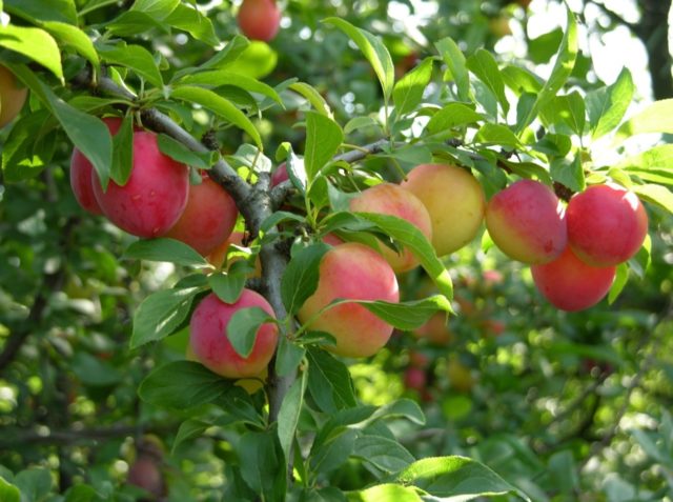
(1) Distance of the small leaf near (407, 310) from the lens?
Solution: 51.9 cm.
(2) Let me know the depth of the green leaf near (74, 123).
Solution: 47.7 cm.
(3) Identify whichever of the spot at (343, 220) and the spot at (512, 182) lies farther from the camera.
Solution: The spot at (512, 182).
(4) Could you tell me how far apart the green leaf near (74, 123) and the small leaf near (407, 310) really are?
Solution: 13.7 cm.
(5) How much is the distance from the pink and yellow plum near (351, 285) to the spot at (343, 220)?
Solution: 2.5 cm.
